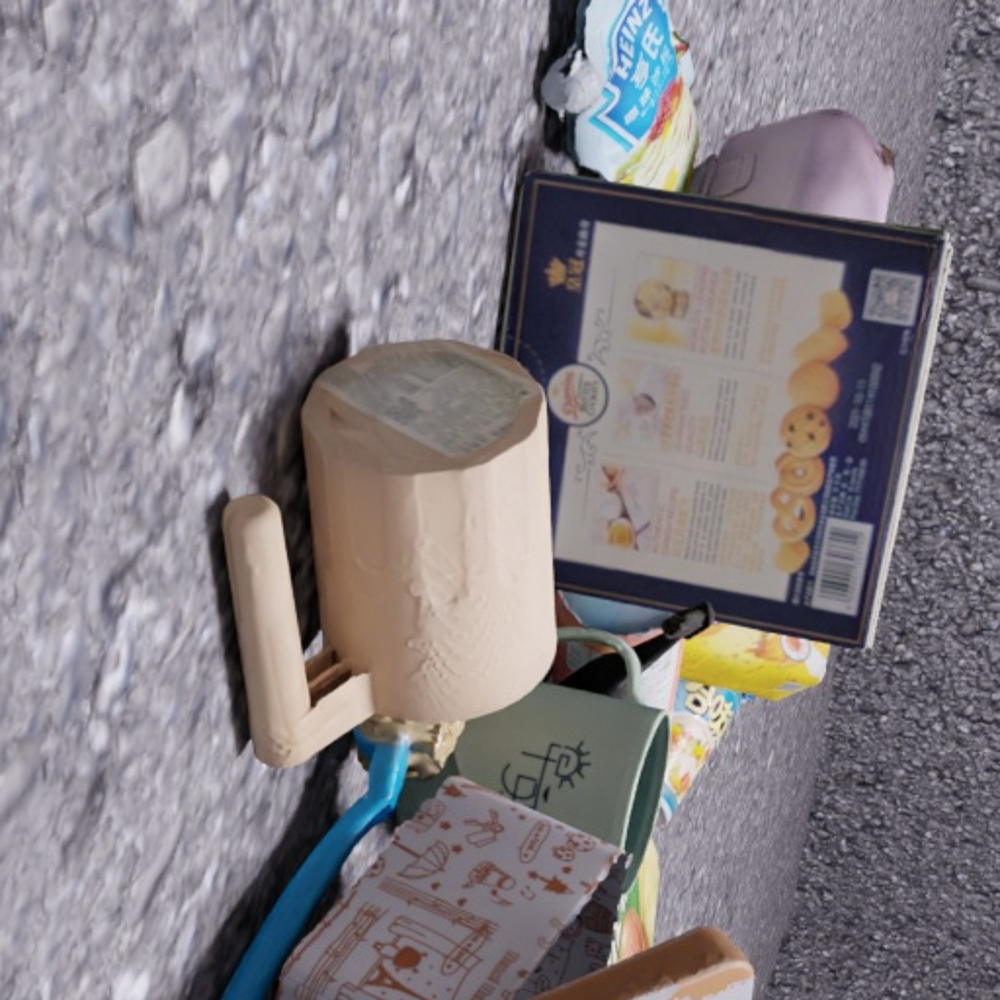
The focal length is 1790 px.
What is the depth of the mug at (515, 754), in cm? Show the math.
Edges: (404, 785), (641, 865)
Actual span ≈ 11.0 cm
Span in the image = √((641 - 404)² + (865 - 785)²) = 250 px
Distance = focal length × actual span / span in the image = 1790 × 11.0 / 250 = 78.8 cm
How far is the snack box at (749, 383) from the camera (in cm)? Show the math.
Edges: (497, 346), (922, 410)
Actual span ≈ 18.7 cm
Span in the image = √((922 - 497)² + (410 - 346)²) = 430 px
Distance = focal length × actual span / span in the image = 1790 × 18.7 / 430 = 77.8 cm
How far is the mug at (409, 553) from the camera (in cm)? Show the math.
Edges: (420, 340), (422, 729)
Actual span ≈ 13.0 cm
Span in the image = √((422 - 420)² + (729 - 340)²) = 389 px
Distance = focal length × actual span / span in the image = 1790 × 13.0 / 389 = 59.8 cm
